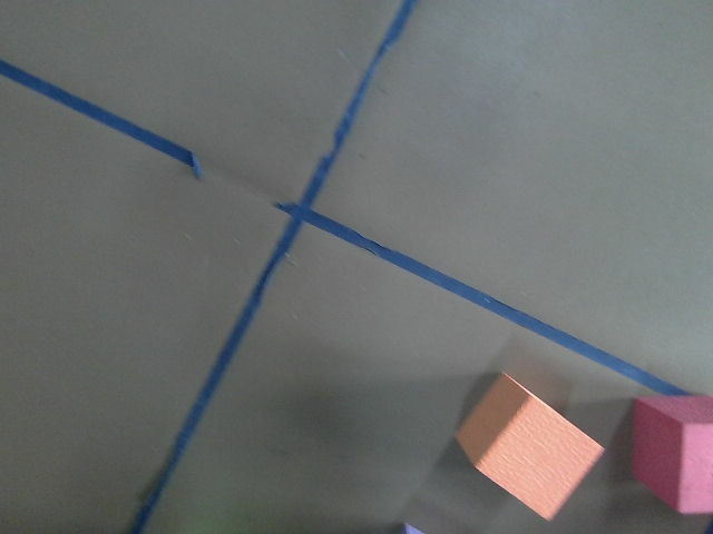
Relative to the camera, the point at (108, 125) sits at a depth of 37.2 centimetres.
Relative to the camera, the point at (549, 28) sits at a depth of 37.7 centimetres.
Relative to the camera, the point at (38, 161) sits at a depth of 37.2 centimetres.
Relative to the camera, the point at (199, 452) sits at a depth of 38.3 centimetres.
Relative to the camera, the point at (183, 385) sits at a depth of 38.1 centimetres.
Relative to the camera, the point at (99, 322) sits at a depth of 37.8 centimetres.
